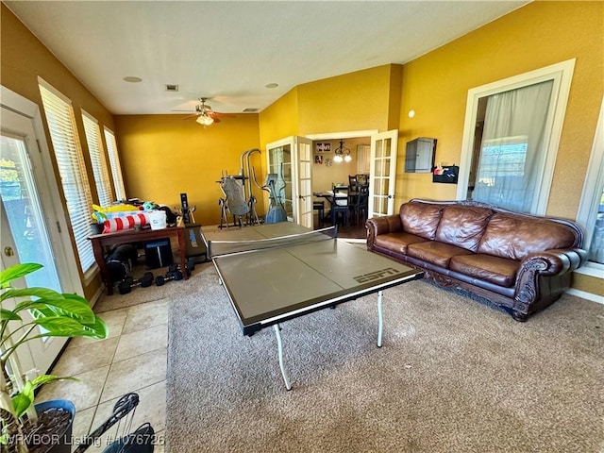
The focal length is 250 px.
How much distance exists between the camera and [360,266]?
71.1 inches

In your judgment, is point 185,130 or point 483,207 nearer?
point 483,207

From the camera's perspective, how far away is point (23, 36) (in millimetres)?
2164

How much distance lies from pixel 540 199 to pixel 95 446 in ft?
13.9

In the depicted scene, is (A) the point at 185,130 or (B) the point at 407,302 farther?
(A) the point at 185,130

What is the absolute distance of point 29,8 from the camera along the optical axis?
2.04 metres

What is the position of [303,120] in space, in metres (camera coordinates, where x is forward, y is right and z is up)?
(4.66, 0.03, 2.01)

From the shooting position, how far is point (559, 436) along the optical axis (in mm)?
1292

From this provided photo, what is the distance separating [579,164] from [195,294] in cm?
429

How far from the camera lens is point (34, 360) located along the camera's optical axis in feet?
5.46

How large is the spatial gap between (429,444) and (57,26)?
4.36m

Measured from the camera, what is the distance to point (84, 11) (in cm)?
219

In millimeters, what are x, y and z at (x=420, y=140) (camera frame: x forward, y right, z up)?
(3822, 1843, 1343)

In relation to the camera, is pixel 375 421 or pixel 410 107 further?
pixel 410 107

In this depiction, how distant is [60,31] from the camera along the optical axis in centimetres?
240

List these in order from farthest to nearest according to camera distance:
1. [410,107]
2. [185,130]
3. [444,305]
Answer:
[185,130] → [410,107] → [444,305]

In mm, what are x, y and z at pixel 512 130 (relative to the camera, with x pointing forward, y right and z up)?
(2875, 2468, 1121)

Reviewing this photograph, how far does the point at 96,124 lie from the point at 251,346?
15.3 ft

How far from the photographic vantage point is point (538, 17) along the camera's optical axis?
2525 mm

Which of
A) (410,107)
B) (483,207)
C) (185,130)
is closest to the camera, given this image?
(483,207)

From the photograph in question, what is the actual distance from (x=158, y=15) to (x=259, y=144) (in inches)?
175

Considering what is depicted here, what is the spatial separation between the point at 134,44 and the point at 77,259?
2474 mm

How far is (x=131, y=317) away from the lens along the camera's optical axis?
2.50m
